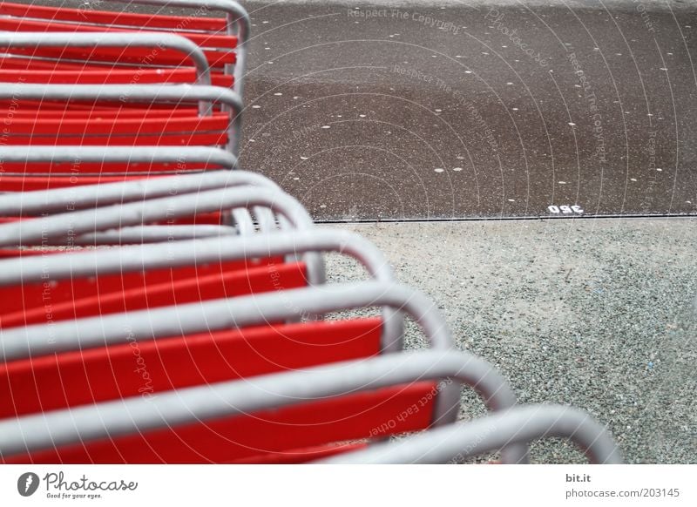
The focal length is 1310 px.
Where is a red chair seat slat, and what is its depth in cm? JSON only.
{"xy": [122, 139], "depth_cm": 171.5}
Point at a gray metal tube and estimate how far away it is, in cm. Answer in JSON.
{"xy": [492, 439], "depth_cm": 110.1}
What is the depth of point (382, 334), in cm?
123.6
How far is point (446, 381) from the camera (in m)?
1.170
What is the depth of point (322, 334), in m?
1.177
